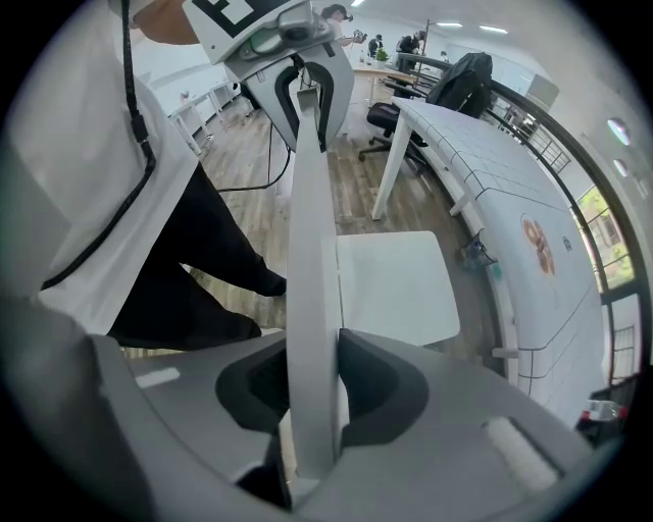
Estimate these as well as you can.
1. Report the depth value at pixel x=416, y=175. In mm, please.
Maybe 1267 mm.
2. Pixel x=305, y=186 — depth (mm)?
I'd estimate 110 mm.
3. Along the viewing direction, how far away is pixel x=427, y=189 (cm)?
Looks like 119.6 cm.
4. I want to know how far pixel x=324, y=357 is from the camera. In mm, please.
The camera is 69 mm from pixel x=324, y=357.
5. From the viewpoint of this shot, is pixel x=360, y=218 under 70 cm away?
no
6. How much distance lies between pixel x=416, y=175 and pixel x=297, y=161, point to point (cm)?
Somewhere around 161.0 cm.
